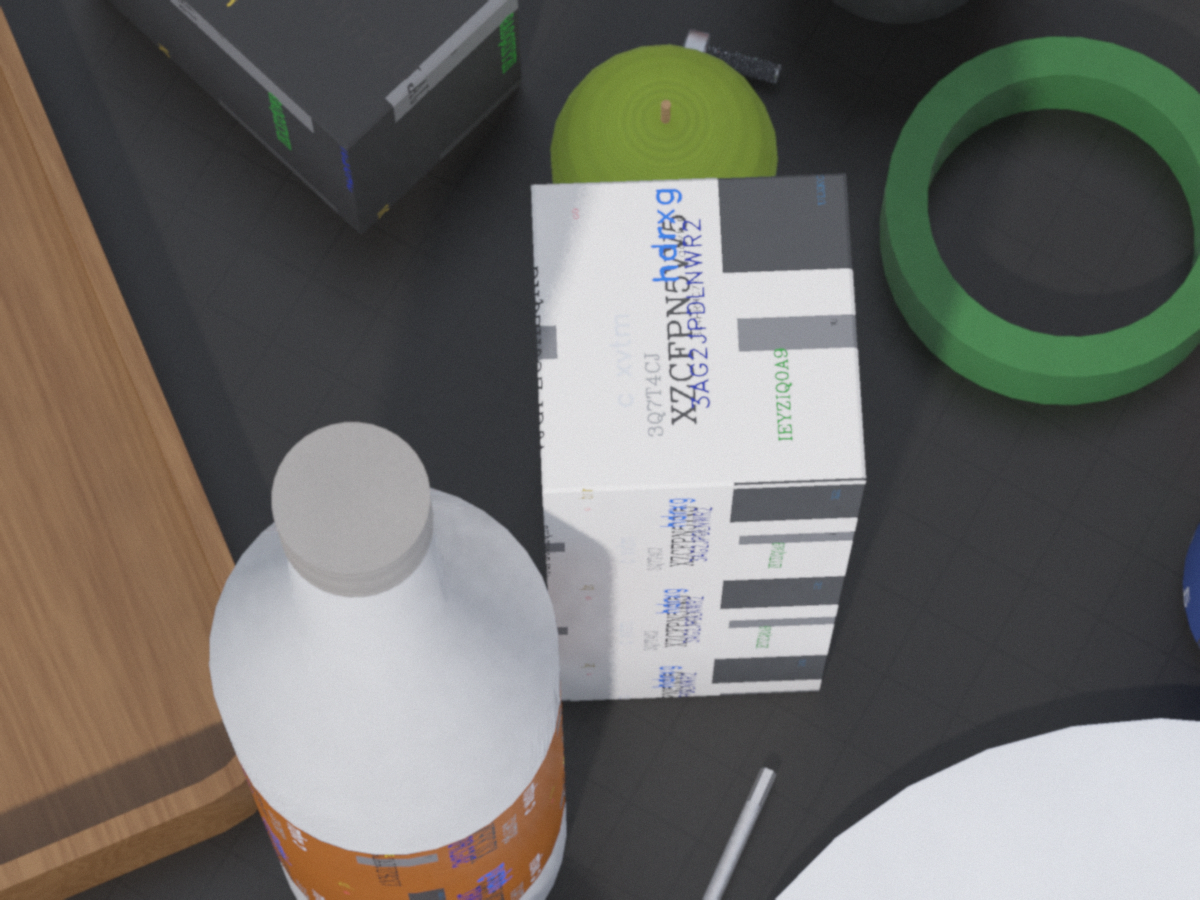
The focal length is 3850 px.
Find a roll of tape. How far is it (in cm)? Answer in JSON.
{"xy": [942, 300], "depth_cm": 103.4}
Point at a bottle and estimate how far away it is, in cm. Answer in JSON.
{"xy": [393, 684], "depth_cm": 79.1}
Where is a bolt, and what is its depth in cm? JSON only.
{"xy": [733, 59], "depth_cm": 107.3}
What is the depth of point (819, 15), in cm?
108.5
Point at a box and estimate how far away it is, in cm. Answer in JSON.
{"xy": [696, 430], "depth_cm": 84.5}
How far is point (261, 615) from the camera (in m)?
0.807
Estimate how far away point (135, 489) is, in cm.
104.0
